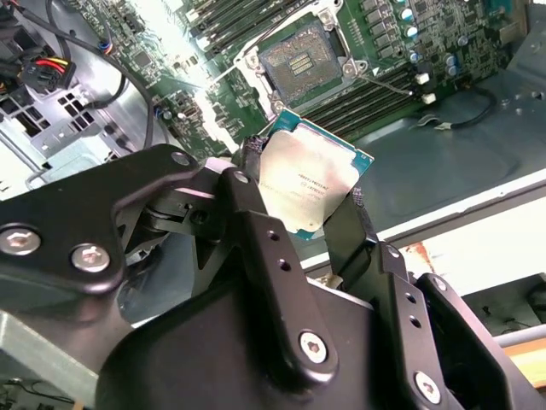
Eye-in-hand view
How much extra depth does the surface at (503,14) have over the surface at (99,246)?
My estimate is 19.9 centimetres.

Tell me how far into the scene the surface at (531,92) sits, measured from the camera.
22.9 centimetres or so.

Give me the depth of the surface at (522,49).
Roughly 23.7 centimetres.

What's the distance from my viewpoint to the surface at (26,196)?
Approximately 6.7 centimetres.

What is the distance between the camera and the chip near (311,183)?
About 14.8 centimetres.

